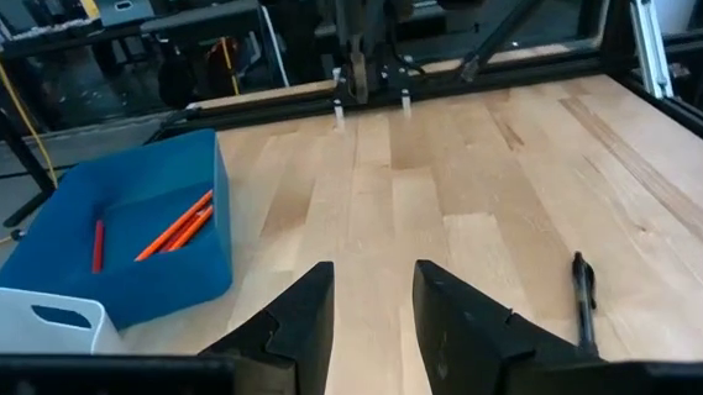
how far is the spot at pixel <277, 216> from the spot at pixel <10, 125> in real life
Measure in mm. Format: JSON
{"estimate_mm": 2792}
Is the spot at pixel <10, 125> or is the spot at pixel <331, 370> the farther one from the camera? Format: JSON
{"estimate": "spot at pixel <10, 125>"}
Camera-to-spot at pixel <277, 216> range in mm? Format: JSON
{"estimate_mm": 442}
